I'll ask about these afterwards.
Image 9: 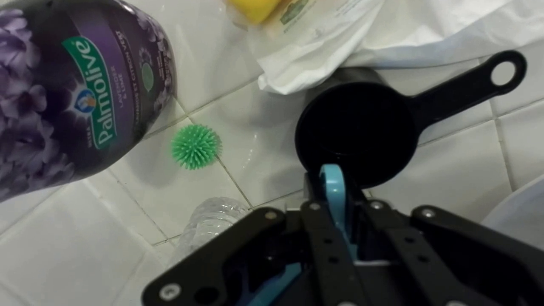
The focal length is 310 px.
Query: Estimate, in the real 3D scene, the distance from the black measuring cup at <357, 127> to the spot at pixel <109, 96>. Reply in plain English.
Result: Around 17.4 cm.
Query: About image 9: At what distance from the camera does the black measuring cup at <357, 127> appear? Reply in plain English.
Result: Looks like 24.6 cm.
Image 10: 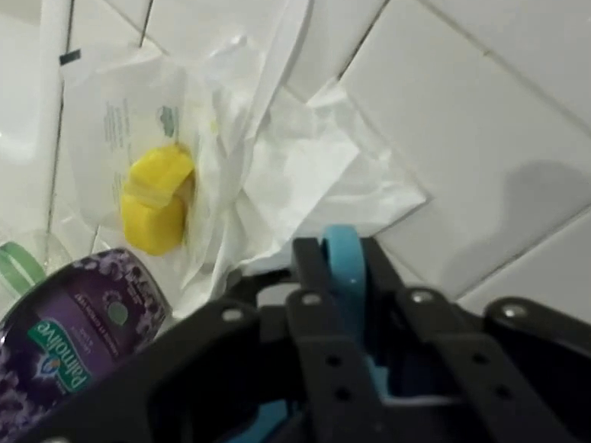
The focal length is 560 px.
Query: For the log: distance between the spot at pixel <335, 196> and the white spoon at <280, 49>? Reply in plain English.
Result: About 7.7 cm, straight-line.
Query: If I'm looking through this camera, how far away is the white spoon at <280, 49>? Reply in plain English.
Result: Roughly 26.5 cm.
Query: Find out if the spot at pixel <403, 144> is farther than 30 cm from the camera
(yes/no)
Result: no
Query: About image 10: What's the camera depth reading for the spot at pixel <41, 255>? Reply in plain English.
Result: That's 55.5 cm.
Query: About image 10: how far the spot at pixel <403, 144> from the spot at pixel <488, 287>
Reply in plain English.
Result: Around 8.2 cm.
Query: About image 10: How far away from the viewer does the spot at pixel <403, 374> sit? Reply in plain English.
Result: Estimated at 12.9 cm.
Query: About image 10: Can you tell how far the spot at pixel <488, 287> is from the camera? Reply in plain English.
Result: About 28.0 cm from the camera.
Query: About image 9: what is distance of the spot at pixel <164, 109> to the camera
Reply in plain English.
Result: 27.6 cm, roughly.
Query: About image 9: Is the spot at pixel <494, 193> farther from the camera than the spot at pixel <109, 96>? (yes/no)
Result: yes
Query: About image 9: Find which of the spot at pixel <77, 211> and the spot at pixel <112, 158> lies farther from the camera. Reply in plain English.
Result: Looks like the spot at pixel <77, 211>.
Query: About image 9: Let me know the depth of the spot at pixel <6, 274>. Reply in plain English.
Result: 23.8 cm from the camera.
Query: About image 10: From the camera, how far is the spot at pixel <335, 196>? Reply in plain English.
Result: Somewhere near 28.3 cm.
